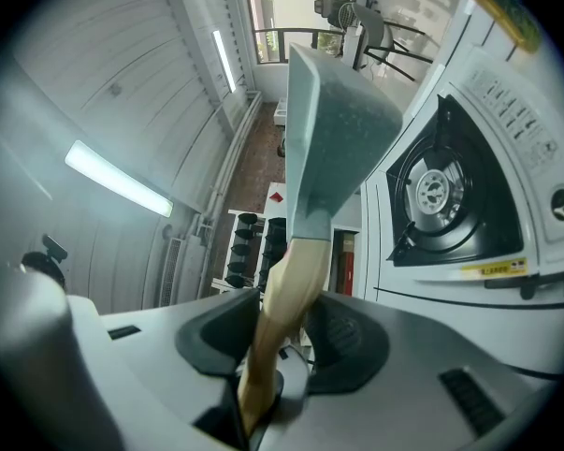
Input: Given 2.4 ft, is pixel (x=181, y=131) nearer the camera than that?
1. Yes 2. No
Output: 2
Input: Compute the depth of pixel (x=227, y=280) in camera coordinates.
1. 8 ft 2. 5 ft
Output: 2
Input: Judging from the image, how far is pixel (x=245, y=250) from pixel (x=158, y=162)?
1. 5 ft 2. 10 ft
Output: 1
